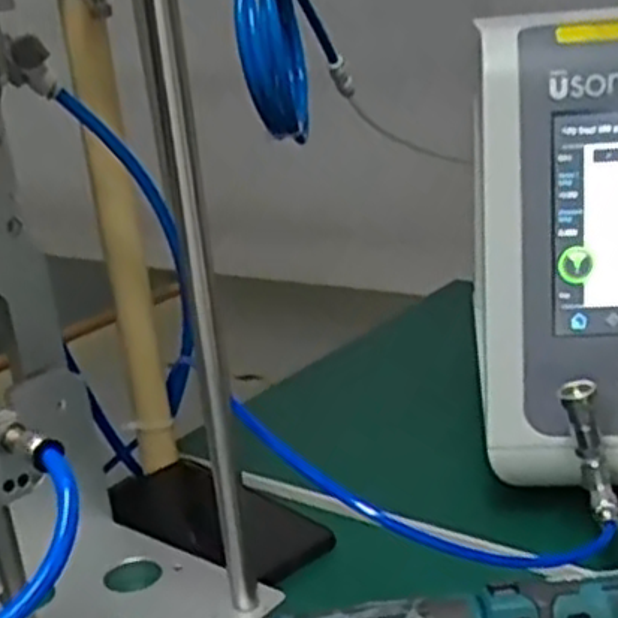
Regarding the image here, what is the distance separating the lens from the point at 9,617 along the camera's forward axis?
342mm

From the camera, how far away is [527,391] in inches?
22.28

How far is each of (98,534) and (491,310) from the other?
0.940 ft

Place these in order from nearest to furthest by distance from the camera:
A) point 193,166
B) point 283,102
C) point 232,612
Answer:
point 193,166
point 232,612
point 283,102

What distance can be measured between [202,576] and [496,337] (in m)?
0.231

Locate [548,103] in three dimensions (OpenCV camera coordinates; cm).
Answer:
(14.1, -11.9, 55.8)

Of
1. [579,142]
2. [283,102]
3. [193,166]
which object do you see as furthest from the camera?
[283,102]

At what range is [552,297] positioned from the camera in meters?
0.565

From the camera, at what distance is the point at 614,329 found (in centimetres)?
55.4

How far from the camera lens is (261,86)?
652mm

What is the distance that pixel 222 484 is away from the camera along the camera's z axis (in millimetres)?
487

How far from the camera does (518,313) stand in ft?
1.854

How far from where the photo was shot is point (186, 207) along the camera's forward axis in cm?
44.6

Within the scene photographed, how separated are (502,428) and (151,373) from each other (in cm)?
25.9

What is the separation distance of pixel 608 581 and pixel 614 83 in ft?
0.925

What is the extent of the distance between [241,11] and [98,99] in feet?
0.368

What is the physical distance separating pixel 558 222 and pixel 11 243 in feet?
1.043

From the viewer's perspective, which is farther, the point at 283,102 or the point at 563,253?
the point at 283,102

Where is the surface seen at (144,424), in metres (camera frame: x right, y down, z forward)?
(-0.123, 0.087, 0.694)

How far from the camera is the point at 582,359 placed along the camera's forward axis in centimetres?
55.8

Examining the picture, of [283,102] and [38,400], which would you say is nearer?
[38,400]

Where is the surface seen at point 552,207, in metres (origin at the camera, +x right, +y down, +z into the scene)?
(0.146, -0.060, 0.562)
